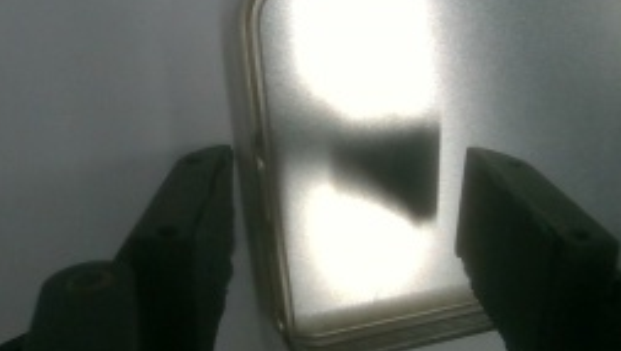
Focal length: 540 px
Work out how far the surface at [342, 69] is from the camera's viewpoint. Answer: 4.2 inches
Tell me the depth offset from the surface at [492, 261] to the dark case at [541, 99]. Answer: 1.3 inches
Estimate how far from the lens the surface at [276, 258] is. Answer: 4.5 inches
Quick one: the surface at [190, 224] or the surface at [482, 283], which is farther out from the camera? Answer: The surface at [482, 283]
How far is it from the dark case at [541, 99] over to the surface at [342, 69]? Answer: 1.9 inches
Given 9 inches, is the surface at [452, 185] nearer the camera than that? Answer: Yes
